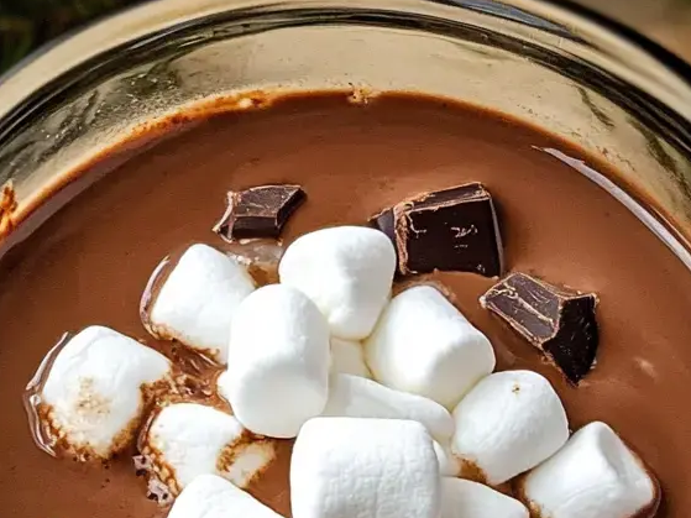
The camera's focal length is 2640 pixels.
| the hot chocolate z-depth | 9.0 inches |
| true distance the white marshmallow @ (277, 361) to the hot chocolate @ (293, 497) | 0.5 inches |
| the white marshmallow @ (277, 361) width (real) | 0.4 inches |
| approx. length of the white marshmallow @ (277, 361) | 0.5 inches |
